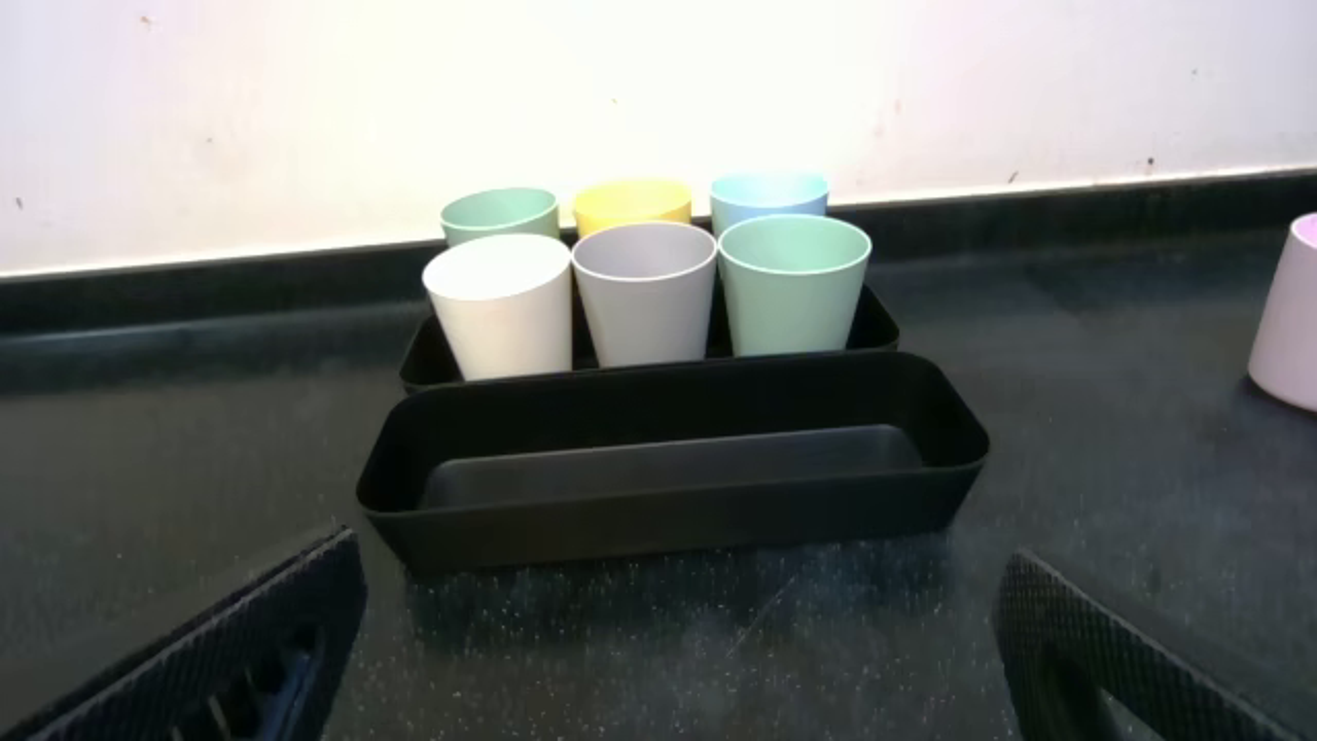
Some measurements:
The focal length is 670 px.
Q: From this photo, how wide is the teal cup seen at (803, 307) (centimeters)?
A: Something like 7.4 centimeters.
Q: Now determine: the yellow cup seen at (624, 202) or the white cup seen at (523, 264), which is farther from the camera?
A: The farther one is the yellow cup.
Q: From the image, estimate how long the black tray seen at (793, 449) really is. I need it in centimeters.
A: close to 28.5 centimeters
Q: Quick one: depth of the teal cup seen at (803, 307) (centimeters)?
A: Looks like 35.4 centimeters.
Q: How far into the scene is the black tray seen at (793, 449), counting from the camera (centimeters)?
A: Approximately 35.8 centimeters.
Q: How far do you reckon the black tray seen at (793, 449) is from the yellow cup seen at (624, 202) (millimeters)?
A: Approximately 209 millimeters.
